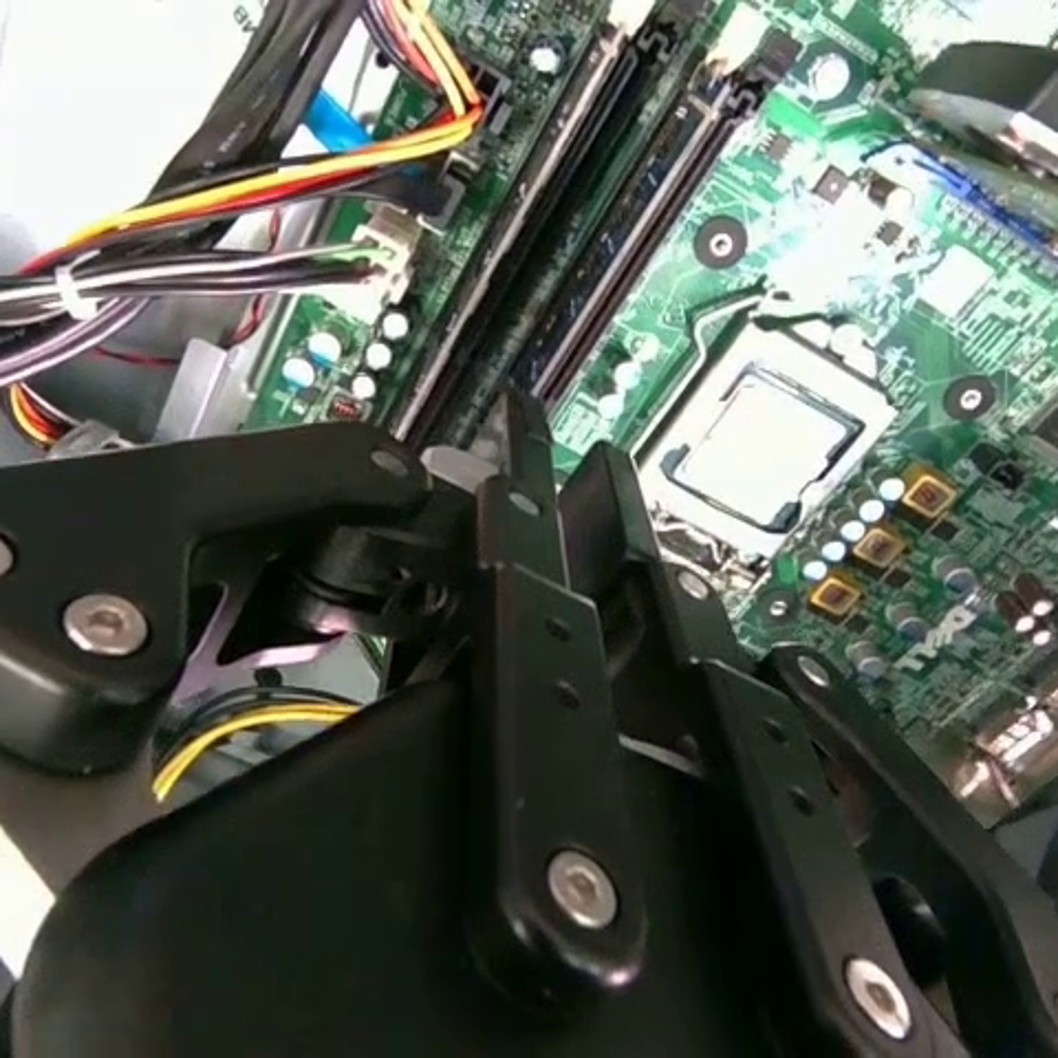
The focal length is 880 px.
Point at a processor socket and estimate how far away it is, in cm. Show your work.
Location: (776, 424)
Edges: (695, 525), (831, 355)
Apparent size = √((831 - 695)² + (525 - 355)²) = 218 px
Actual size ≈ 5.4 cm
Distance from the camera = focal length · actual size / apparent size = 880 · 5.4 / 218 = 21.8 cm
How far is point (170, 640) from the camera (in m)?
0.072
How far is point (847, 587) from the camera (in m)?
0.237
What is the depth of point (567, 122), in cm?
17.8
